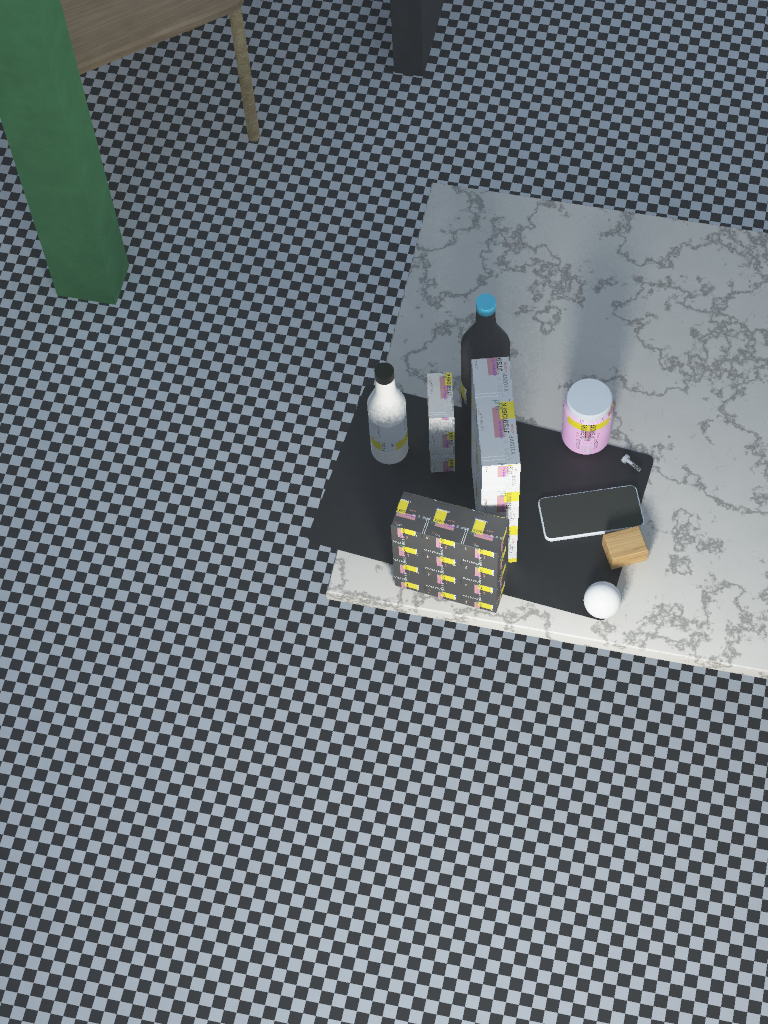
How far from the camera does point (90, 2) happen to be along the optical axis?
13.661 ft

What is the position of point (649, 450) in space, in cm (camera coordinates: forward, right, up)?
(315.6, 42.5, 9.8)

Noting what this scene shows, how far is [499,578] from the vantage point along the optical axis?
2.95m

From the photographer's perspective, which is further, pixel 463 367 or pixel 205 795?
pixel 205 795

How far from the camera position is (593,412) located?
3.06m

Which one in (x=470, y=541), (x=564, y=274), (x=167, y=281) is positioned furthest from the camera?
(x=167, y=281)

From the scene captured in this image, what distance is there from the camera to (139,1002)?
3.61m

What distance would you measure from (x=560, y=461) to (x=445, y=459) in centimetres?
18.8

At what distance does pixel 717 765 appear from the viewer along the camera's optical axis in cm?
378.3

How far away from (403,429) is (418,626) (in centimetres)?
93.0

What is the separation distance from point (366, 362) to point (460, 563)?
1401 mm

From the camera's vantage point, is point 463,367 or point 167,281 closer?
point 463,367

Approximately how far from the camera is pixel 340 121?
457.2 cm

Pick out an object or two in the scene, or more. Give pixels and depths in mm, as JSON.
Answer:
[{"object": "bottle", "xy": [387, 417], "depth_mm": 3037}, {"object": "phone", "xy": [590, 513], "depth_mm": 3094}]

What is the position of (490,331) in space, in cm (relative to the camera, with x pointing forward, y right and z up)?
(298.5, 16.1, 27.3)

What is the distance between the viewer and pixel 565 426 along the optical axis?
311.6 centimetres

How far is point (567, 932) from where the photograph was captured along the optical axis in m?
3.64

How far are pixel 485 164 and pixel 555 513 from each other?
1.61 metres
